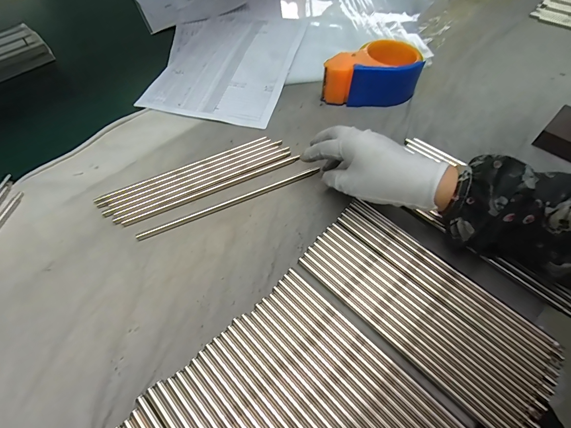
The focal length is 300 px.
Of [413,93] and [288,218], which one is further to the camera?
[413,93]

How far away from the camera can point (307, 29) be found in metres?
0.561

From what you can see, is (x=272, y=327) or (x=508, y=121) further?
(x=508, y=121)

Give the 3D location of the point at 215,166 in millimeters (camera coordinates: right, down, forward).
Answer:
(-90, -61, 389)

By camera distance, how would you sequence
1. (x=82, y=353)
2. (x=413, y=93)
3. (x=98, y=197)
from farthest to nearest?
(x=413, y=93) → (x=98, y=197) → (x=82, y=353)

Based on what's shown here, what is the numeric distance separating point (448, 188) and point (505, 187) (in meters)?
0.038

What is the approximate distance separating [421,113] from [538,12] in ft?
1.349

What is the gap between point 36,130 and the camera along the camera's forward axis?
60.0 cm

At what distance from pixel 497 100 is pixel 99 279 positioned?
577mm

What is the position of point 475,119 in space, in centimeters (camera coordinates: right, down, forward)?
(27.0, -13.5, 43.2)

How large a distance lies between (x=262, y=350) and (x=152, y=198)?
0.223m

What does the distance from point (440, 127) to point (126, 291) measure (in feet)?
1.445

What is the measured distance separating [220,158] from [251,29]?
1.100ft

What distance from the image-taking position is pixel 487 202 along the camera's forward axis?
23.0cm

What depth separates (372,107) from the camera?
0.449 m

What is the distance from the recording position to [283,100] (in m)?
0.464

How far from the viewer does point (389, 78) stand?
42.4 centimetres

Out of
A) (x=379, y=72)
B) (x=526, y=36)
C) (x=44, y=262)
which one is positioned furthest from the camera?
(x=526, y=36)

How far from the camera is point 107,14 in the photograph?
70.0 centimetres

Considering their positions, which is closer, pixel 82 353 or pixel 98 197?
pixel 82 353

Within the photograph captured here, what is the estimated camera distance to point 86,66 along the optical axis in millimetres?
653

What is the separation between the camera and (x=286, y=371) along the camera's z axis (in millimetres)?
256

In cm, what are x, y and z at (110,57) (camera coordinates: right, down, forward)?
(-38.5, -34.4, 66.8)
